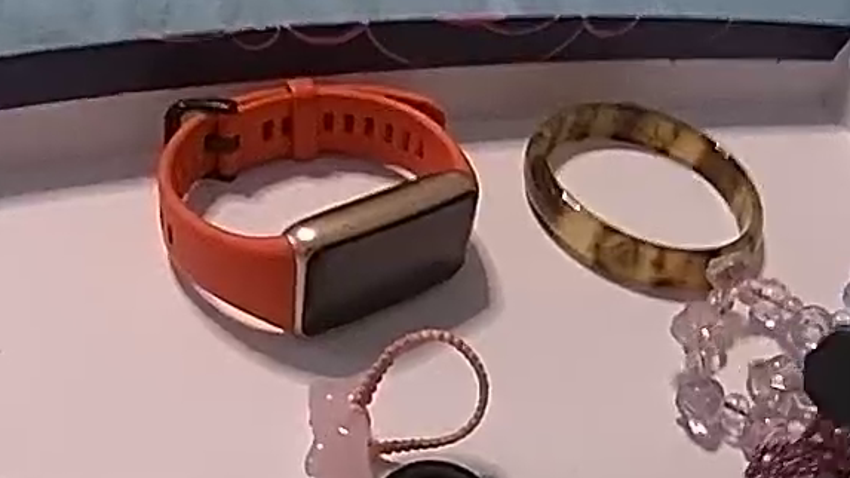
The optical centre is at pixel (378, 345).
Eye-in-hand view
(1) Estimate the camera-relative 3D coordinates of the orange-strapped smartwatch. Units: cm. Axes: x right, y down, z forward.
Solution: (-0.7, -0.9, 16.8)
